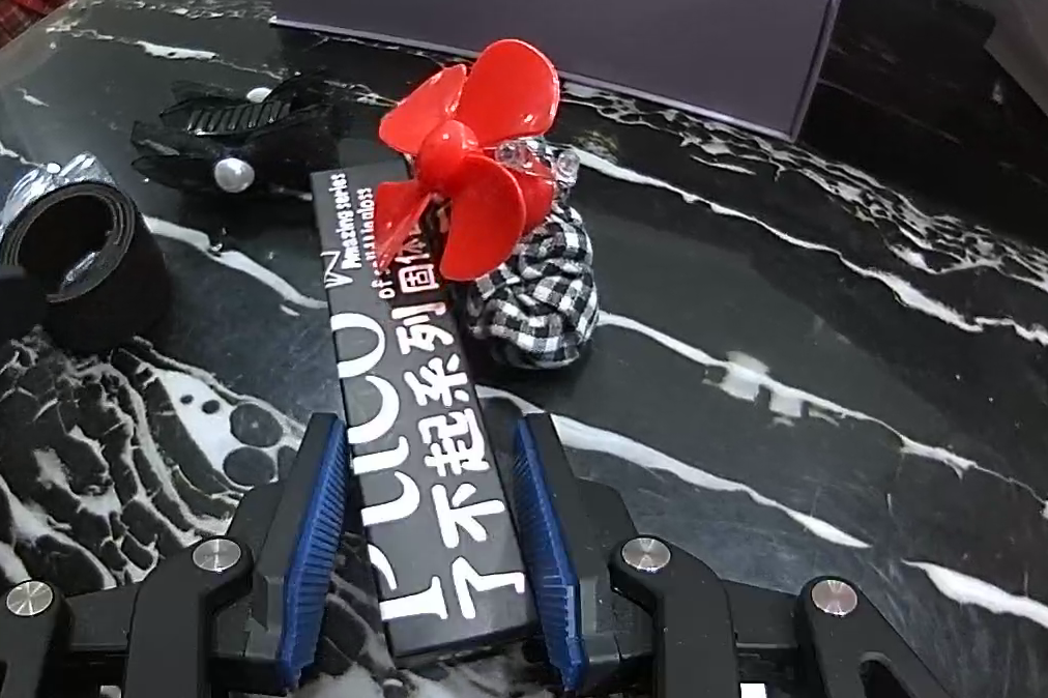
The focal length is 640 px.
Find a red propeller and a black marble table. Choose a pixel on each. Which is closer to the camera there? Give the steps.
Red propeller: pixel (476, 169), depth ~ 11.5 cm
Black marble table: pixel (808, 283), depth ~ 15.0 cm
Compare the depths: 11.5 < 15.0
Closer to the camera: red propeller
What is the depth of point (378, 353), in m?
0.123
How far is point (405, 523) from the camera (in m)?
0.100
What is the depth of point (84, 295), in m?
0.137
